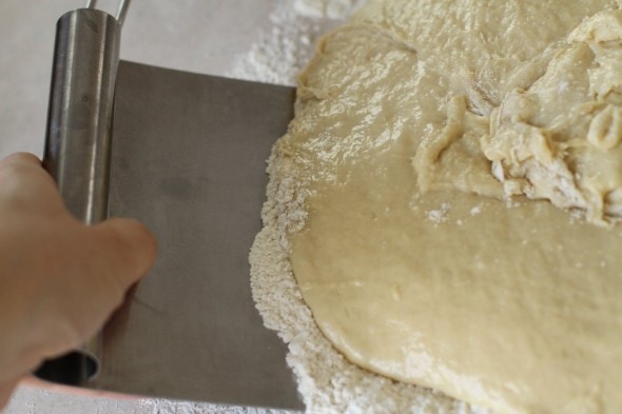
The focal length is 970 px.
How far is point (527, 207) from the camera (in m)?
0.351
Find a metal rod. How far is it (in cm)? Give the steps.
Pixel: (80, 143)
Endpoints: (74, 383), (90, 1)
Size in pixels = √((90 − 74)² + (383 − 1)²) = 382 px
Physical size ≈ 14.5 cm
Depth = focal length × physical size ÷ size in pixels = 970 × 14.5 ÷ 382 = 36.8 cm
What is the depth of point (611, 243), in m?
0.340
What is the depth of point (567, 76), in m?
0.354
